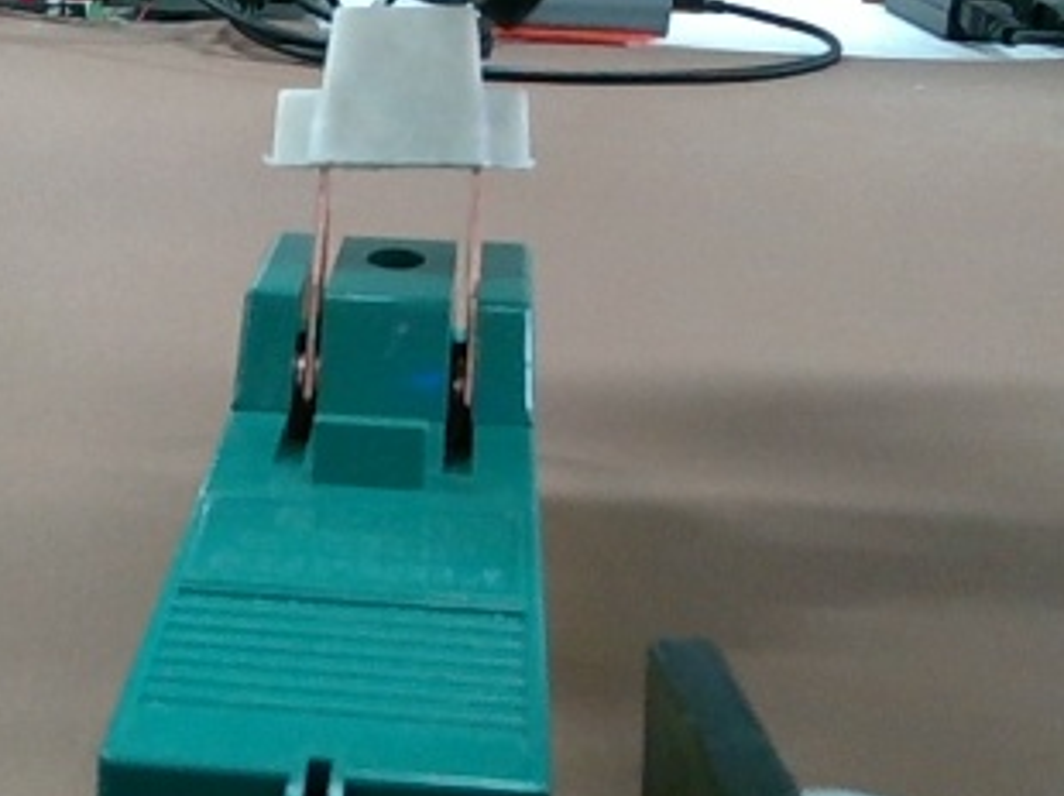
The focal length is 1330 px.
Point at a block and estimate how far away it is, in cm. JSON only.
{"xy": [341, 609], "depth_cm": 14.8}
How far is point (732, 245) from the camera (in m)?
0.358
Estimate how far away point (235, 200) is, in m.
0.388
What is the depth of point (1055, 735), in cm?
17.3
